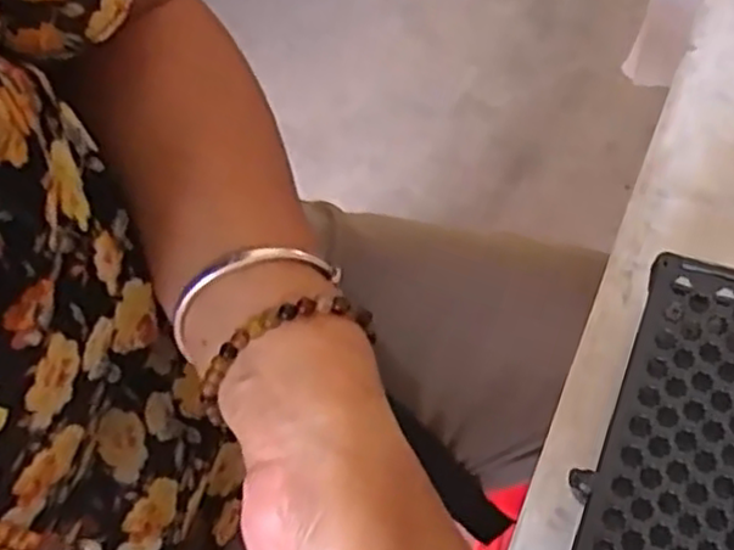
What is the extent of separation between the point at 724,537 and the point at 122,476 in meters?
0.23

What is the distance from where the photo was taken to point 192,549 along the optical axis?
1.331 ft

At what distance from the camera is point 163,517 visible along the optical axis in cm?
36.3

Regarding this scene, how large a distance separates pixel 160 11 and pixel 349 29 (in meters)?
1.04

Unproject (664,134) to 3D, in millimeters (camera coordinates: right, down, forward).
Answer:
(151, -72, 391)

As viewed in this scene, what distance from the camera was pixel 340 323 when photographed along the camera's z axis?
10.95 inches

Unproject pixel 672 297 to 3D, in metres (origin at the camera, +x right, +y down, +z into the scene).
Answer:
(0.119, 0.009, 0.298)

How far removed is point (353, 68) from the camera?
1.31 metres

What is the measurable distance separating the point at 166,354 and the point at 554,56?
94.6 cm

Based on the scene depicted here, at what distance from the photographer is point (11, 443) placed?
0.27m

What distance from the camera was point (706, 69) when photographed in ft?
1.32

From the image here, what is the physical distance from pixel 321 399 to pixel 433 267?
260mm

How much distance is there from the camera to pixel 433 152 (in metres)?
1.20

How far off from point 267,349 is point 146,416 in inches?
4.43

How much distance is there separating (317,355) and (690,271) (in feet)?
0.48

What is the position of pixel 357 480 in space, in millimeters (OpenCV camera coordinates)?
(-1, 60, 242)

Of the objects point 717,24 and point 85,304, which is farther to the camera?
point 717,24

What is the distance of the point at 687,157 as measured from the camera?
1.255ft

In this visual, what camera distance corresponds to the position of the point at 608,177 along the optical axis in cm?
103.3
